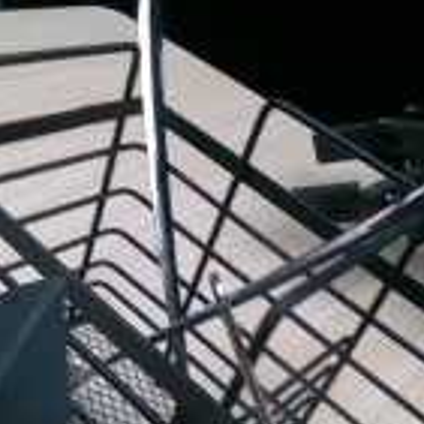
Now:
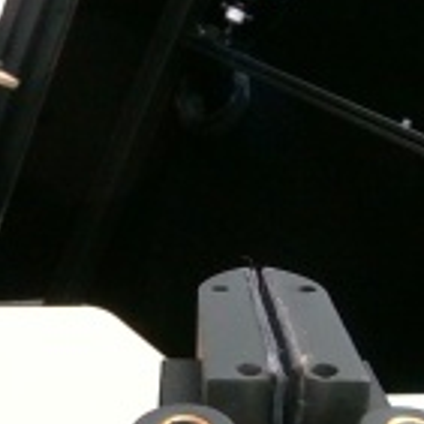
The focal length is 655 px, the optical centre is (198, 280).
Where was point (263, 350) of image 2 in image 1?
moved
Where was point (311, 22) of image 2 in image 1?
out of view
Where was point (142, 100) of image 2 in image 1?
out of view
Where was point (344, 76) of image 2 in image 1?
out of view
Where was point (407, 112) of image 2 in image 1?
out of view
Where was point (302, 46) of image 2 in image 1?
out of view
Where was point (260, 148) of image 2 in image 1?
out of view
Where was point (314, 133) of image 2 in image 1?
out of view
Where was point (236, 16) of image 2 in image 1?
out of view
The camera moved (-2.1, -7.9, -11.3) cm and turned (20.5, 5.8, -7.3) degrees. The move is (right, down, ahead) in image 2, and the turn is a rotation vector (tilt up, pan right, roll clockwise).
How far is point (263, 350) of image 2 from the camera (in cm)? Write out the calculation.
Match in image 1: it moved, so can't triangulate
Estimated depth ≈ 8.8 cm
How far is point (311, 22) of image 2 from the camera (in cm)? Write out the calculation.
Match in image 1: out of view, so can't triangulate
Estimated depth ≈ 157.7 cm
